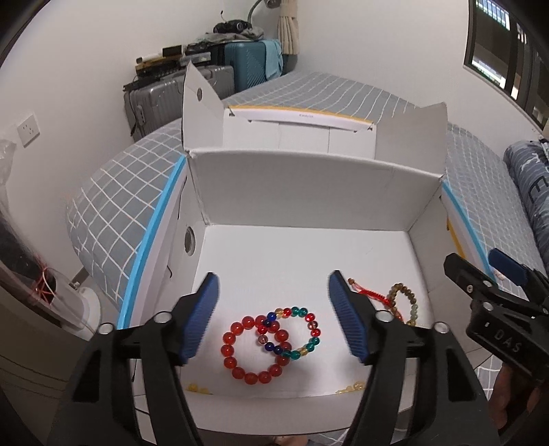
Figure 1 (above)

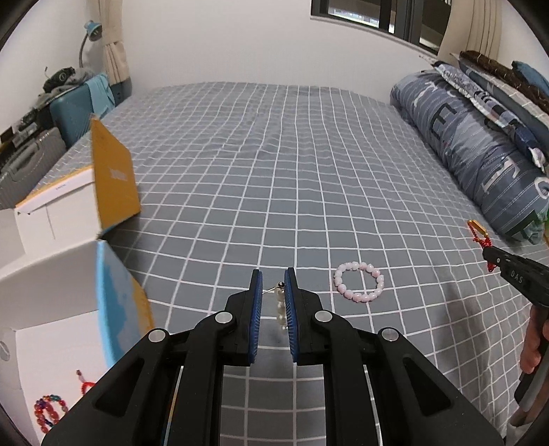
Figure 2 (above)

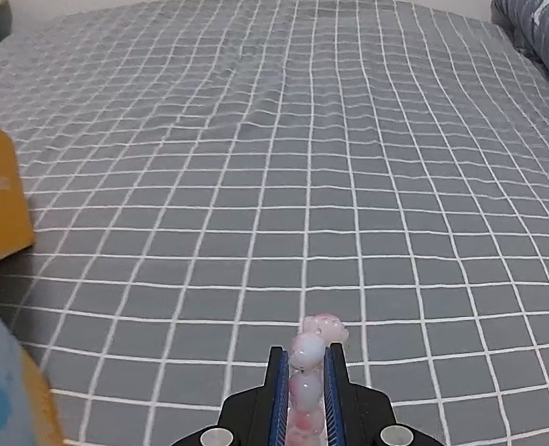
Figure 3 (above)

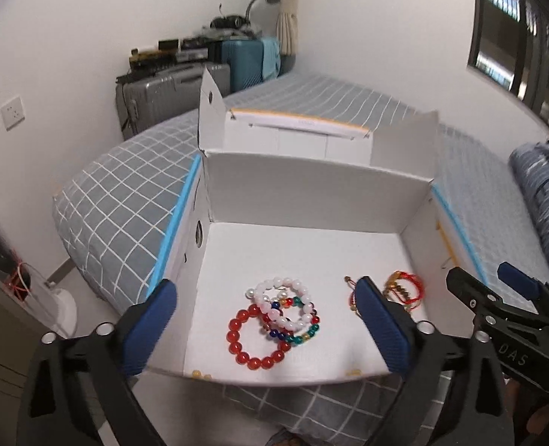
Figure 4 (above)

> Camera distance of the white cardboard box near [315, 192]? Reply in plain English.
Around 0.301 m.
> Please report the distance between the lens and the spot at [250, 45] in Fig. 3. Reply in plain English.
Estimated at 0.805 m.
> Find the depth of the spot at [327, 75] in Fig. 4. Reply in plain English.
I'd say 1.104 m.
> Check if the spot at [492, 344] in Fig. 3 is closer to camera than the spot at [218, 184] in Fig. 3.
Yes.
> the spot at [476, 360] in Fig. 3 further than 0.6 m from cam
No.
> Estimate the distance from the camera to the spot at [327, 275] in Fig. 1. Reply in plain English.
Roughly 0.252 m.
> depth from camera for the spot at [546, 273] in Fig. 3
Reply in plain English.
About 0.346 m from the camera.
